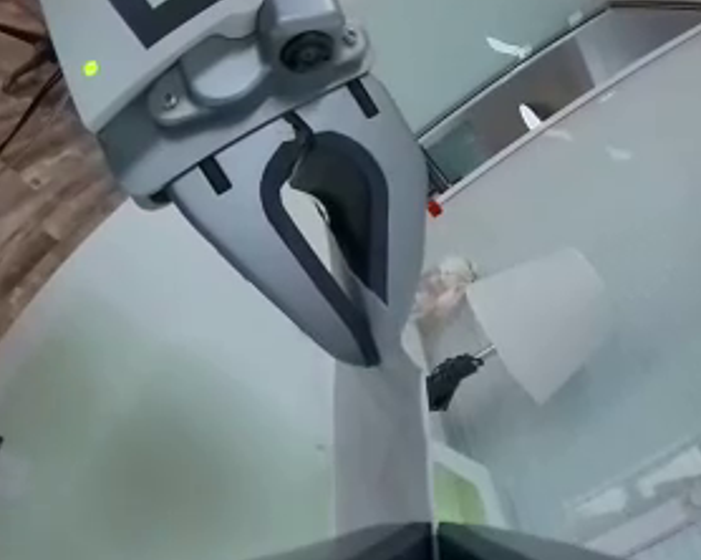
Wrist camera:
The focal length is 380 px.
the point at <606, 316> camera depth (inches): 14.9
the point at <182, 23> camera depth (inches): 4.2
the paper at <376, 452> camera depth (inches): 5.9
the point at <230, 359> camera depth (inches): 12.4
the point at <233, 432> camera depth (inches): 10.7
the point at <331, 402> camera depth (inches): 14.4
